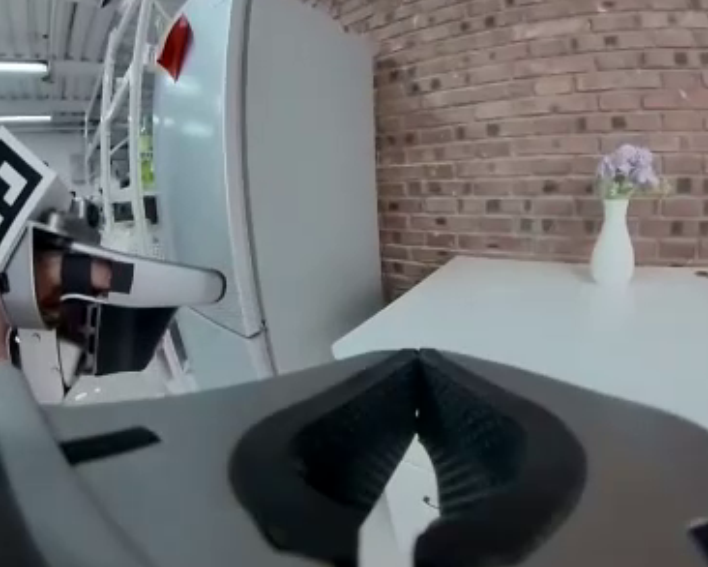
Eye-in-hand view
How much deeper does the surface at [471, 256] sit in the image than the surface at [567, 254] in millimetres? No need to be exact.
199

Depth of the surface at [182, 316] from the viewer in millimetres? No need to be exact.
962

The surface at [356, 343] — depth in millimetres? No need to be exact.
511

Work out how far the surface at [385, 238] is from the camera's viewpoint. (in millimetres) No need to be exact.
1097

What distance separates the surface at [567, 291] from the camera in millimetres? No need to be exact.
557

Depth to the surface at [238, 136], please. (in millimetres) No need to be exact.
559

